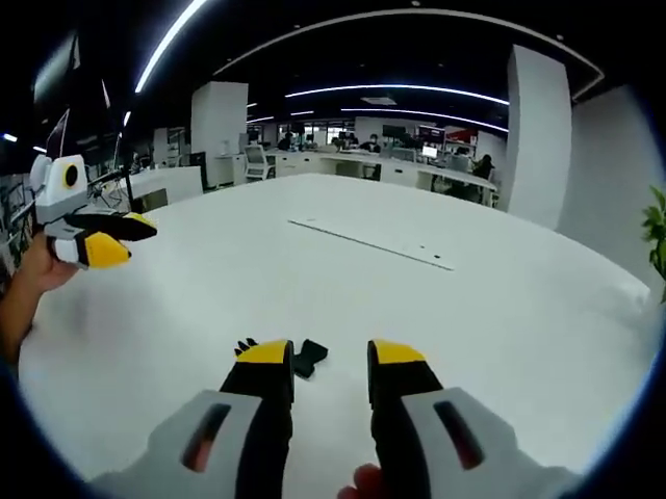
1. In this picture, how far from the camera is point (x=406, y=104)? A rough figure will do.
Depth: 423cm.
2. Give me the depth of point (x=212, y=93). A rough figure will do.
About 306cm.
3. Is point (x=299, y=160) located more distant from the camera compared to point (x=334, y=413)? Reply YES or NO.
YES
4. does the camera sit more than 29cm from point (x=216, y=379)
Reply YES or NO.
NO
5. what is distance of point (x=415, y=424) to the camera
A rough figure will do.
Roughly 5cm from the viewpoint.
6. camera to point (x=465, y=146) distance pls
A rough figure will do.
Estimated at 423cm.
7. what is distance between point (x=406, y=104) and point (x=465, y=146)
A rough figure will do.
~178cm
